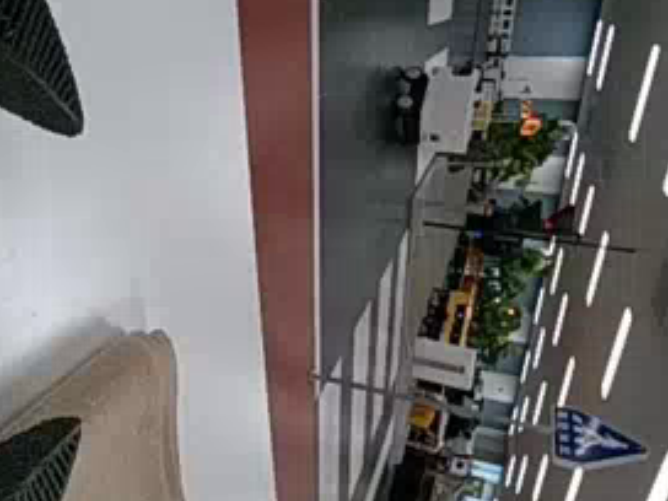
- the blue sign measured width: 1.4 feet
